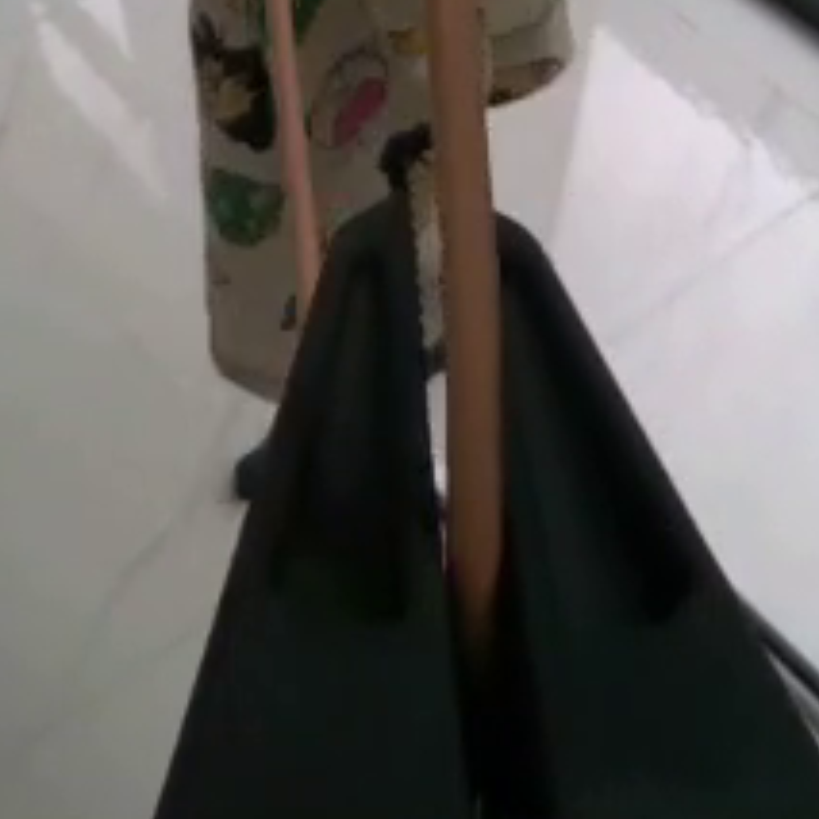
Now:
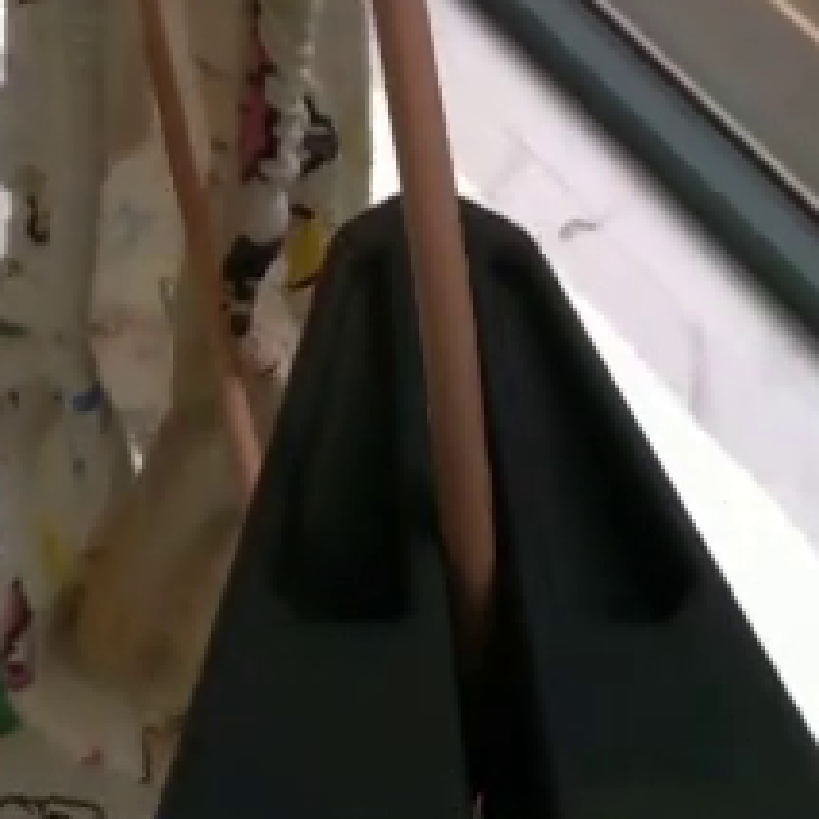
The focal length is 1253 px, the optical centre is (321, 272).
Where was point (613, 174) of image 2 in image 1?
out of view
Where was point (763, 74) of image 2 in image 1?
out of view
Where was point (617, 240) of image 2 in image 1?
out of view
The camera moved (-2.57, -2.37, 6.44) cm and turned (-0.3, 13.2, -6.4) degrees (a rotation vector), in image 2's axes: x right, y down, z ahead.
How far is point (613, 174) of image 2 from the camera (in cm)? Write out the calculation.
Same point in image 1: out of view, so can't triangulate
Depth ≈ 153.5 cm
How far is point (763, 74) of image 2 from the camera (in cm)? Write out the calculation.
Same point in image 1: out of view, so can't triangulate
Depth ≈ 143.2 cm
